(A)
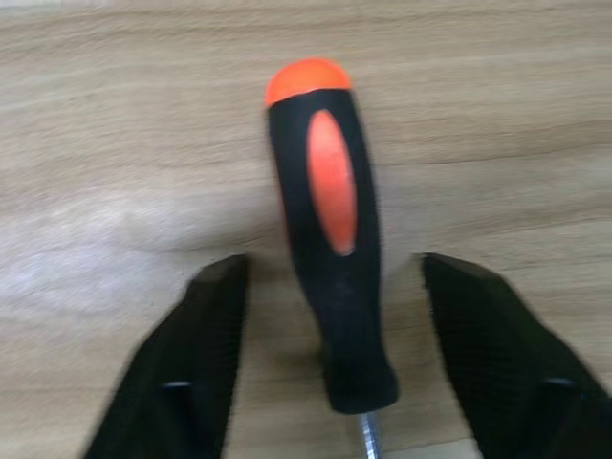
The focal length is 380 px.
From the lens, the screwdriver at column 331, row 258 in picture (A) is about 9.2 cm away.
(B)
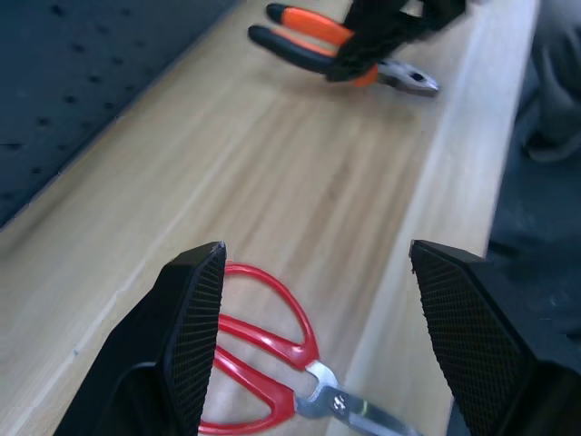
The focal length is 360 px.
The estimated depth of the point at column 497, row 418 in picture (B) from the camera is 6.5 cm.
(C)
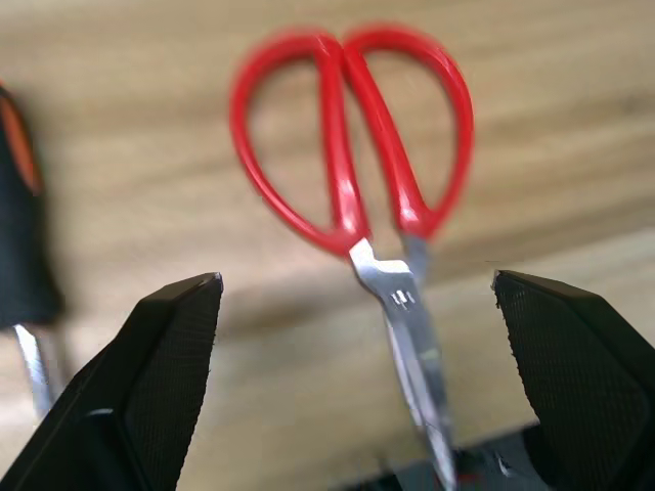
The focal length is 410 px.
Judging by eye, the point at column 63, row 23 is 15.3 cm from the camera.
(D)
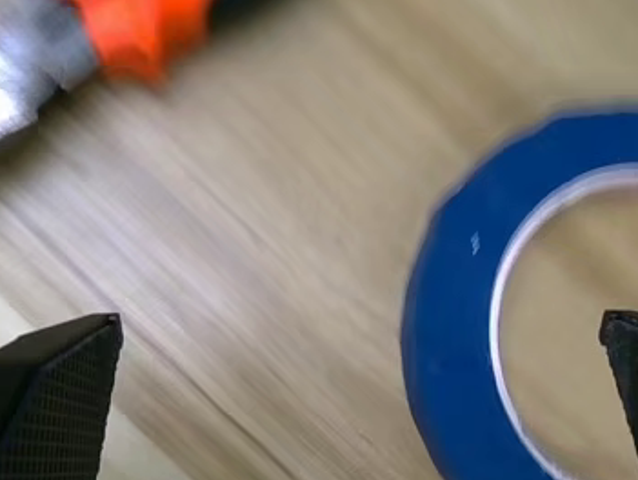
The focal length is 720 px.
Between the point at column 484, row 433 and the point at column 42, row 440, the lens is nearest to the point at column 42, row 440.
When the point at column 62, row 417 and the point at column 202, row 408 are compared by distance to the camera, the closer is the point at column 62, row 417.
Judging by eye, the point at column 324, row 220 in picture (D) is 17.1 cm from the camera.
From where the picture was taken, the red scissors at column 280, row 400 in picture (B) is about 17.9 cm away.
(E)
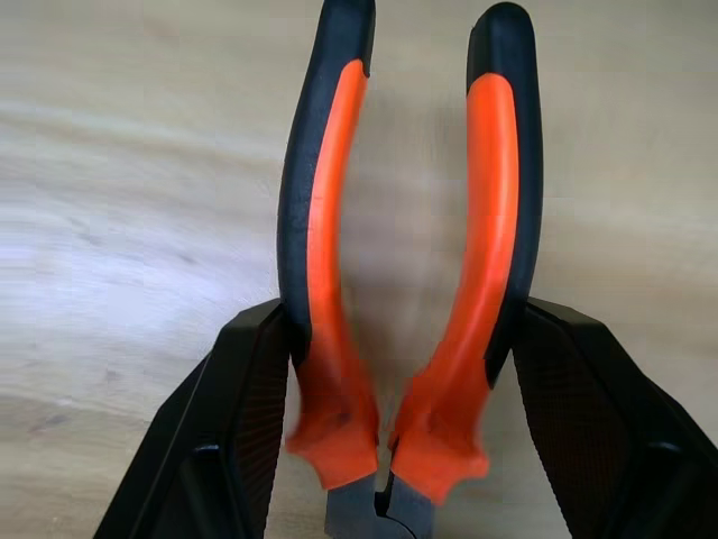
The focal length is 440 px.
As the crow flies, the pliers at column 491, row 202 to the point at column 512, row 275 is 1.4 cm.
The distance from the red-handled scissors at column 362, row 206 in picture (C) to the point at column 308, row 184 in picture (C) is 2.2 cm.
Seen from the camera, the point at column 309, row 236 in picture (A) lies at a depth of 9.3 cm.
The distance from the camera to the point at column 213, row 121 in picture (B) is 28.0 cm.
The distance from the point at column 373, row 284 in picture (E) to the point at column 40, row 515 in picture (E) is 11.2 cm.
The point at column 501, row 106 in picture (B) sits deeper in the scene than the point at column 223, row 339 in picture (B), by 9.6 cm.
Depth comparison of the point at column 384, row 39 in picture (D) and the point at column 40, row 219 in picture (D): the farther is the point at column 384, row 39 in picture (D).
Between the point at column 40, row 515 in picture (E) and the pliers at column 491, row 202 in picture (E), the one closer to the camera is the pliers at column 491, row 202 in picture (E).
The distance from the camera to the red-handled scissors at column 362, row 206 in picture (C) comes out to 14.9 cm.
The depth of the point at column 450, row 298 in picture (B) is 8.2 cm.
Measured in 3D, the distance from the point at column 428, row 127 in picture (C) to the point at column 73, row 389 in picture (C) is 14.3 cm.
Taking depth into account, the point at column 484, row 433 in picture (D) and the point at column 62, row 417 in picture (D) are 11.4 cm apart.
